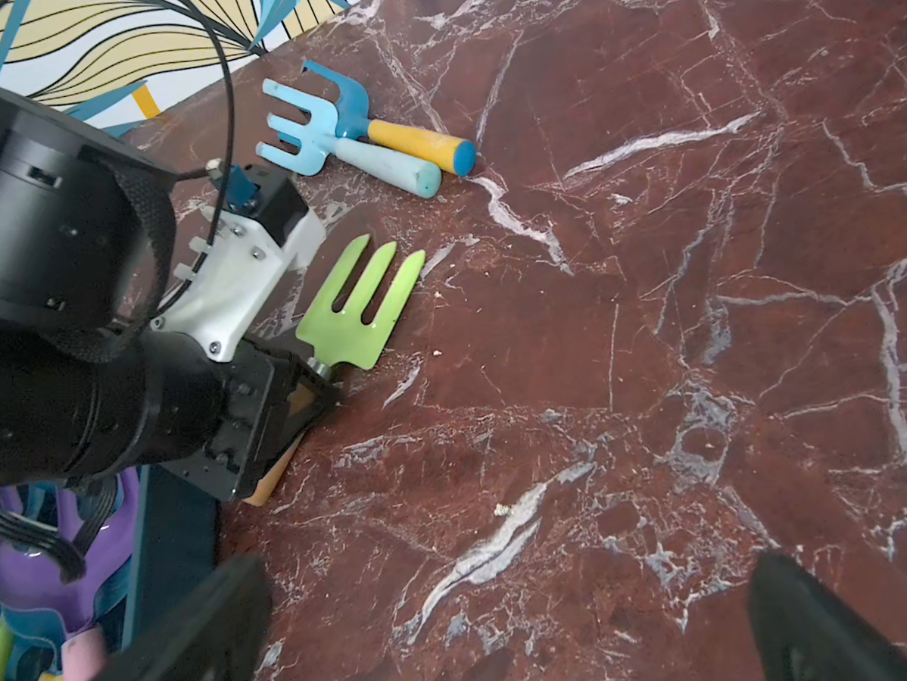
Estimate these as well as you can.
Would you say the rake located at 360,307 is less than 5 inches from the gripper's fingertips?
No

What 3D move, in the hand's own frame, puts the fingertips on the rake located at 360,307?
Left by 4.1 inches / down by 3.4 inches / forward by 10.1 inches

